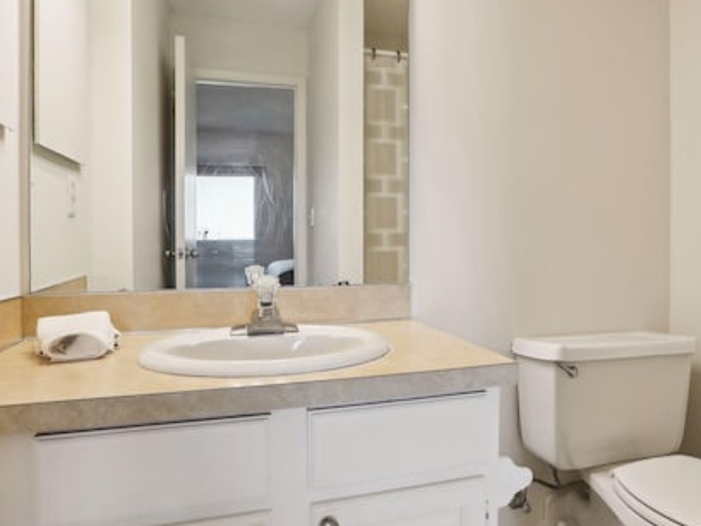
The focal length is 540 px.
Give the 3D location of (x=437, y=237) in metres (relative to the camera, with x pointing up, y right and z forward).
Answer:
(0.08, 0.26, 1.56)

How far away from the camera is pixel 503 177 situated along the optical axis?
1.59 metres

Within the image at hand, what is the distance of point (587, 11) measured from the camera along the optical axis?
164cm

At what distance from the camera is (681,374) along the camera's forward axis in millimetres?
1507

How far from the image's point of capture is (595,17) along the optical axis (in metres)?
1.65

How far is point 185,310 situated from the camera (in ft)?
4.57

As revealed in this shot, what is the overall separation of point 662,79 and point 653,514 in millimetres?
1376

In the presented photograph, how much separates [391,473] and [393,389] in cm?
15

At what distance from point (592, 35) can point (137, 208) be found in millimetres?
1460

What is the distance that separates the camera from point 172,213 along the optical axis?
4.58 ft

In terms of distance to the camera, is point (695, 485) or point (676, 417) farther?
point (676, 417)

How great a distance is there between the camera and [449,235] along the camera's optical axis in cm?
157

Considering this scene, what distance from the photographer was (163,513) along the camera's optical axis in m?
0.86

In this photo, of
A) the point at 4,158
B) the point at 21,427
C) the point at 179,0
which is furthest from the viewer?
the point at 179,0

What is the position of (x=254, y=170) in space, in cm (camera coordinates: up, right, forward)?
(24, -24, 143)

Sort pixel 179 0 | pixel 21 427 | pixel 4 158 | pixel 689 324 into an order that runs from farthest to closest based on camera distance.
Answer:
1. pixel 689 324
2. pixel 179 0
3. pixel 4 158
4. pixel 21 427

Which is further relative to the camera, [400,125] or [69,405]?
[400,125]

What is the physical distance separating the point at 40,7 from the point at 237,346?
87cm

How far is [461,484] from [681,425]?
95 centimetres

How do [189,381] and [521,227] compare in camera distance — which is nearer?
[189,381]

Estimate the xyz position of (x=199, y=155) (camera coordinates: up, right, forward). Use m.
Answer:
(0.27, -0.37, 1.40)

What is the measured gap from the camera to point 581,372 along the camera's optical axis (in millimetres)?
1441

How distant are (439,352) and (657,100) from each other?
1.30 meters
